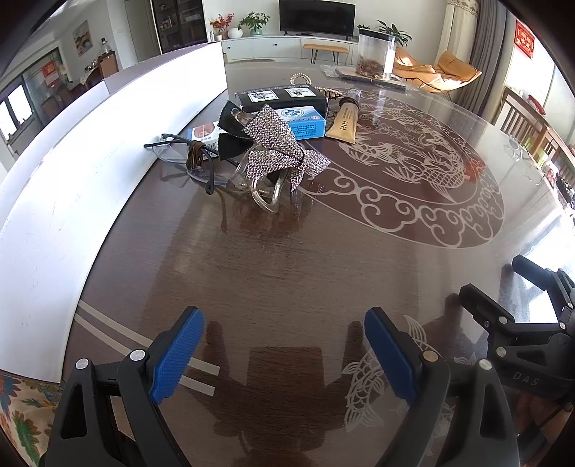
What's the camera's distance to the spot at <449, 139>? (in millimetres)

245

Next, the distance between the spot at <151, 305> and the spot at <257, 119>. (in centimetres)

13.8

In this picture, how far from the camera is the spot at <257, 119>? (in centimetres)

10.6

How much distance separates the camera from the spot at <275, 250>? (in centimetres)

15.2

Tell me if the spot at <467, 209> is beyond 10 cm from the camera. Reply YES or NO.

YES

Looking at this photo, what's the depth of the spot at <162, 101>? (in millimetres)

185

